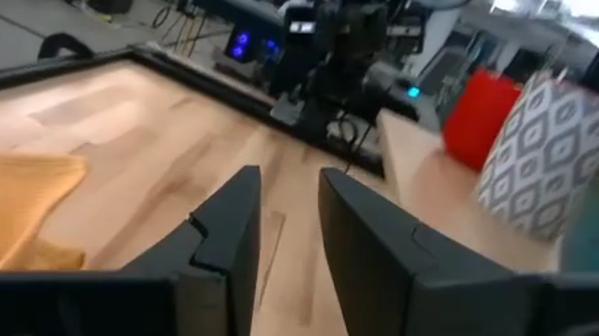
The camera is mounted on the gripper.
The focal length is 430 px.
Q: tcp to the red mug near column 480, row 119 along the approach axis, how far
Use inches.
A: About 12.8 in along the axis.
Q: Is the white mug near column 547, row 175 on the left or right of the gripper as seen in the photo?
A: From what I can see, right.
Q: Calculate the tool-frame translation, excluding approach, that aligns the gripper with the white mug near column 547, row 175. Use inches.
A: To center the white mug near column 547, row 175 on the tool axis, the gripper moves 8.2 in to the right and 3.8 in down.
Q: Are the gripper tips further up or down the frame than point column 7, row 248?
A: The gripper tips are further up in the frame.
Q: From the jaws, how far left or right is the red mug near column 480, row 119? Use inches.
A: 9.0 in to the right to line up with the red mug near column 480, row 119.
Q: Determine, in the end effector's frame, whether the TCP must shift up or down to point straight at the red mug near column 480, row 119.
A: To aim directly at the red mug near column 480, row 119, the end effector must shift, in its own frame, down.
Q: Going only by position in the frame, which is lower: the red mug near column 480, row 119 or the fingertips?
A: In the frame, the fingertips appear lower than the red mug near column 480, row 119.
